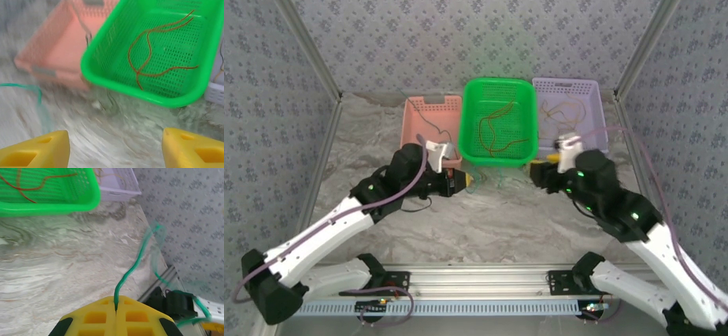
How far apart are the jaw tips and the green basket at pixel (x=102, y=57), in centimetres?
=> around 39.7cm
